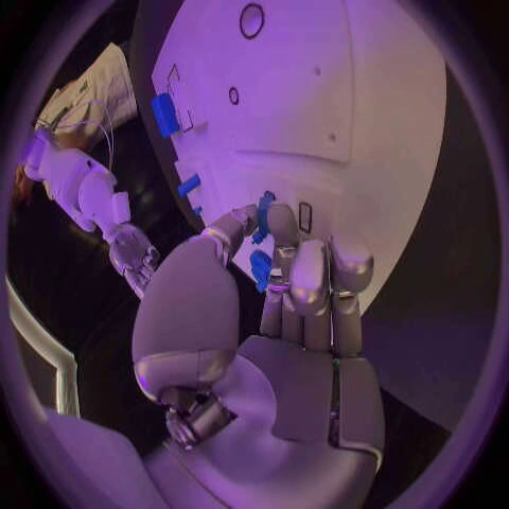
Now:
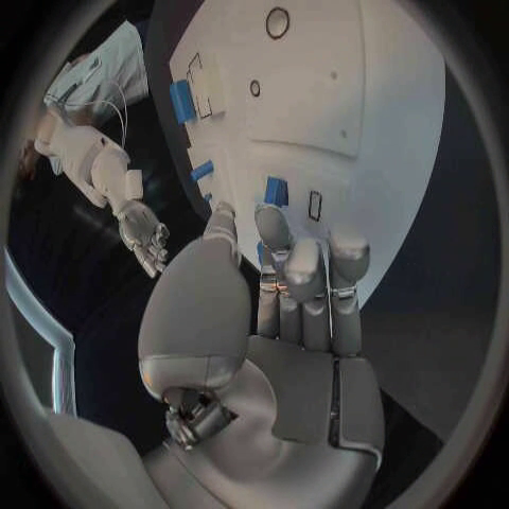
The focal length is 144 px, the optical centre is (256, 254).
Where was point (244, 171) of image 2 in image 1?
[231, 183]
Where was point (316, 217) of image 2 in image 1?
[307, 229]
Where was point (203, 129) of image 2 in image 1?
[187, 142]
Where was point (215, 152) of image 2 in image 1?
[201, 164]
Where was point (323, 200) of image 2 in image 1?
[314, 211]
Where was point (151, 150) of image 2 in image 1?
[140, 164]
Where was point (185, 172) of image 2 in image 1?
[174, 185]
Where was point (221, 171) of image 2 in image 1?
[208, 184]
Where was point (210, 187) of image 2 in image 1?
[199, 200]
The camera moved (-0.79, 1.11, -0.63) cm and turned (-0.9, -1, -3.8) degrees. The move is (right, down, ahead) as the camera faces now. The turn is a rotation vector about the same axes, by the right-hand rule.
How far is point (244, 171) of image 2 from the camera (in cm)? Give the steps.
Match in image 1: (231, 183)
Lens distortion: too large to triangulate
Depth ≈ 17.1 cm
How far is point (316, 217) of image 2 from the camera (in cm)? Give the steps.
Match in image 1: (307, 229)
Lens distortion: too large to triangulate
Depth ≈ 12.6 cm
